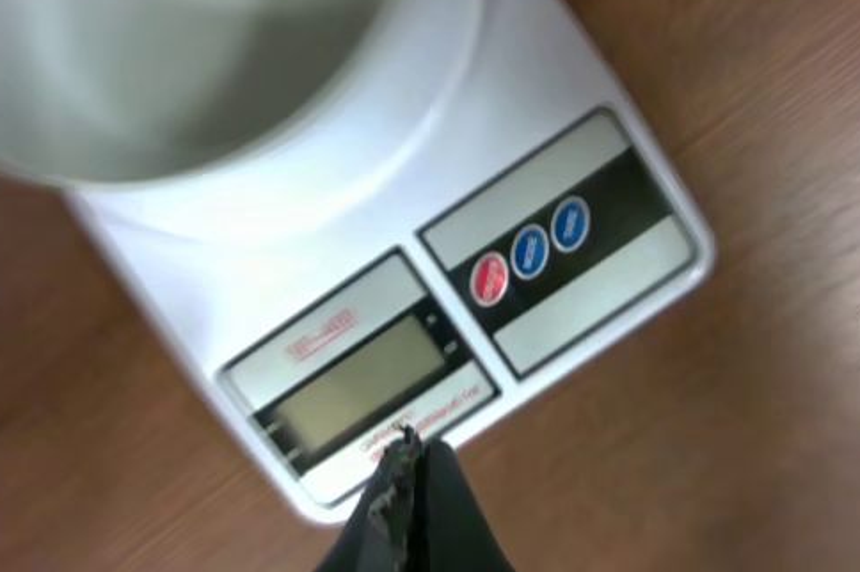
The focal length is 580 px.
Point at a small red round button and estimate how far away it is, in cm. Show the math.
Location: (491, 269)
Edge pixels: (489, 253), (489, 306)
Size in the image = 306 - 253 = 53 px
True size ≈ 1.6 cm
Distance from the camera = focal length * true size / size in the image = 580 * 1.6 / 53 = 17.5 cm
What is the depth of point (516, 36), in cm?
16.7
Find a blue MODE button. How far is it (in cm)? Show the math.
Location: (569, 219)
Edge pixels: (570, 198), (570, 251)
Size in the image = 251 - 198 = 53 px
True size ≈ 1.6 cm
Distance from the camera = focal length * true size / size in the image = 580 * 1.6 / 53 = 17.5 cm
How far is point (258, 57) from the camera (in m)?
0.151
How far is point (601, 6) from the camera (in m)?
0.189
